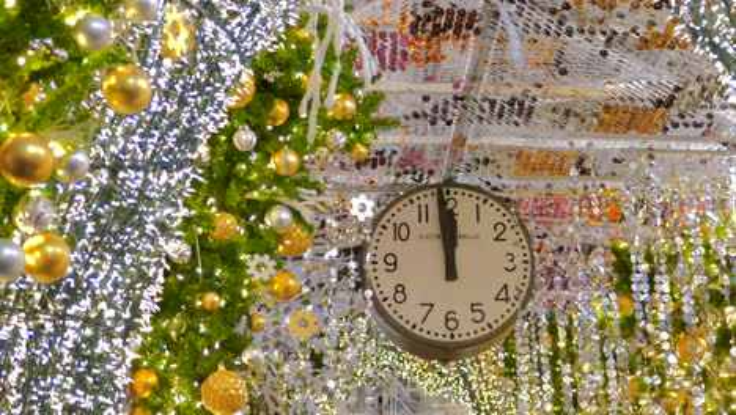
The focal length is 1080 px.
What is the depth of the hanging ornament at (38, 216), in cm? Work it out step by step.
Edge pixels: (14, 216), (57, 216)
Physical size ≈ 5.7 cm
Size in the image = 57 - 14 = 43 px
Distance from the camera = focal length × physical size / size in the image = 1080 × 5.7 / 43 = 143.2 cm
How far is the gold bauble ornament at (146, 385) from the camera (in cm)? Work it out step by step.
Edge pixels: (144, 368), (144, 398)
Physical size ≈ 6.4 cm
Size in the image = 398 - 368 = 30 px
Distance from the camera = focal length × physical size / size in the image = 1080 × 6.4 / 30 = 230.4 cm
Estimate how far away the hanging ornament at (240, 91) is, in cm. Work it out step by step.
Edge pixels: (254, 73), (228, 108)
Physical size ≈ 10.2 cm
Size in the image = √((254 - 228)² + (108 - 73)²) = 44 px
Distance from the camera = focal length × physical size / size in the image = 1080 × 10.2 / 44 = 250.4 cm
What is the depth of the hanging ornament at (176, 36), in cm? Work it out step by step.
Edge pixels: (177, 5), (169, 59)
Physical size ≈ 9.0 cm
Size in the image = √((177 - 169)² + (59 - 5)²) = 55 px
Distance from the camera = focal length × physical size / size in the image = 1080 × 9.0 / 55 = 176.7 cm
